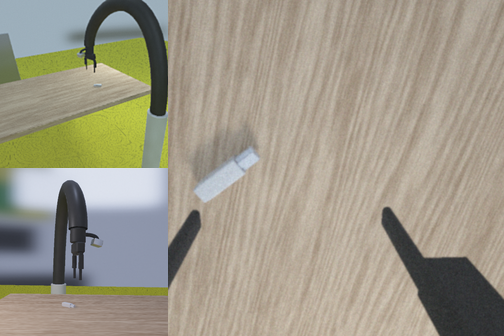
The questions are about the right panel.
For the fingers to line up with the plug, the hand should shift 2 inches to the left.
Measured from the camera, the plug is 9 inches away.
